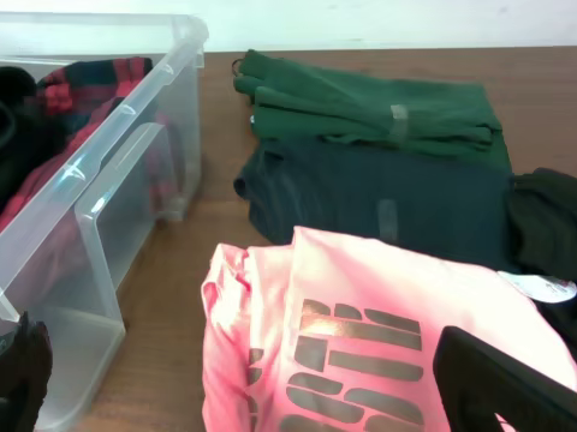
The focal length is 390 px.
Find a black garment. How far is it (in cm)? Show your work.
Pixel: (420, 202)
Edges: (234, 183), (505, 216)
Size in pixels = √((505 - 234)² + (216 - 183)²) = 273 px
Physical size ≈ 20.6 cm
Depth = focal length · physical size / size in pixels = 390 · 20.6 / 273 = 29.4 cm
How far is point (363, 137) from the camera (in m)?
0.353
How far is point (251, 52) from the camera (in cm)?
44.6
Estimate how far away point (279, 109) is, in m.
0.384
